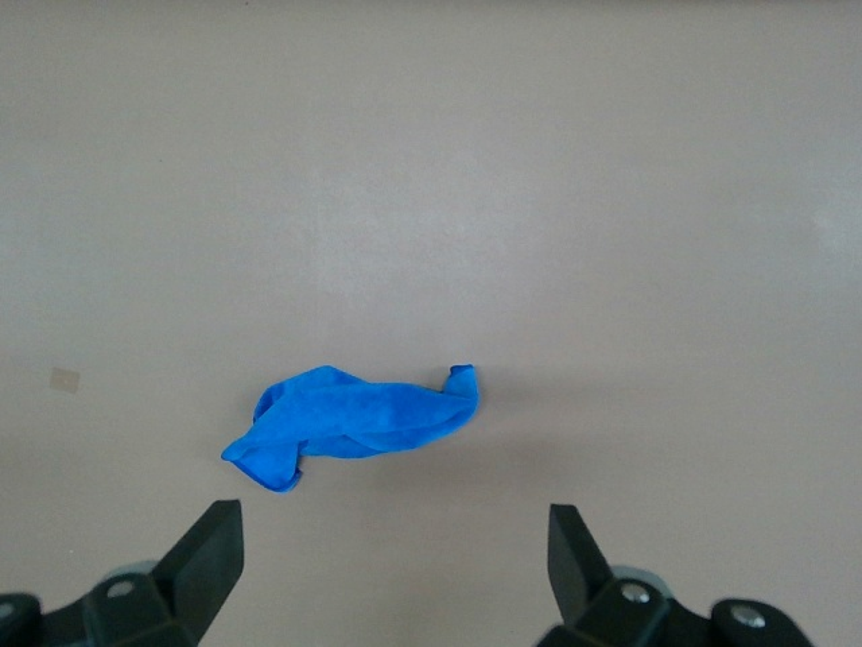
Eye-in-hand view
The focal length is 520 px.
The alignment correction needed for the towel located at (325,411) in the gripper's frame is 10.0 centimeters to the left and 7.5 centimeters down.
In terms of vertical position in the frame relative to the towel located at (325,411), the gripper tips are further down.
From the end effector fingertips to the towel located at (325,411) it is 39.9 centimeters.
